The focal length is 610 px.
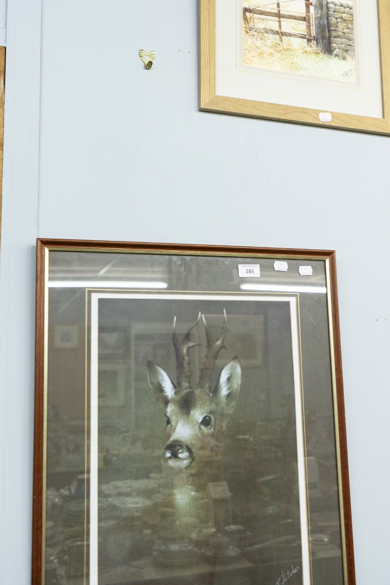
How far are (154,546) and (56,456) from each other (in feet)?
0.77

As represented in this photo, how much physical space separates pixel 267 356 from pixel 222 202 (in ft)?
1.04

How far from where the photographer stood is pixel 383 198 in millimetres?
1359

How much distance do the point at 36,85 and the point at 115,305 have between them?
431mm

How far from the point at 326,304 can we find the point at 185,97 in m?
0.51

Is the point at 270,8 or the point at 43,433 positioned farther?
the point at 270,8

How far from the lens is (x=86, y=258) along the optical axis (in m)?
1.09

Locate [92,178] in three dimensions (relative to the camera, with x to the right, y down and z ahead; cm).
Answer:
(-19, -21, 113)

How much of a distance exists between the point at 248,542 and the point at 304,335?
15.7 inches

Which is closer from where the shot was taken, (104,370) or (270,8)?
(104,370)

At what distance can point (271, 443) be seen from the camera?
1.18m

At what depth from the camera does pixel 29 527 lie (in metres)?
1.02

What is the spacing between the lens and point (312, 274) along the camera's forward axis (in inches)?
49.1

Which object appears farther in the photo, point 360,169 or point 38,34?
point 360,169

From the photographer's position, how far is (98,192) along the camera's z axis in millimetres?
1133

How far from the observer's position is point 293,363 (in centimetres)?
121

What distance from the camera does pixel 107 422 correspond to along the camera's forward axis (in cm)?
107

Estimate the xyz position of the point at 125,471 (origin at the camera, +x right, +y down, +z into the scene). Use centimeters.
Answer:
(-12, 31, 108)

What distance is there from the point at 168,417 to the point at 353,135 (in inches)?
29.0

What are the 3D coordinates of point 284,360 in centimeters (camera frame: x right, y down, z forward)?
(17, 13, 121)

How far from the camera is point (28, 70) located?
3.64 feet
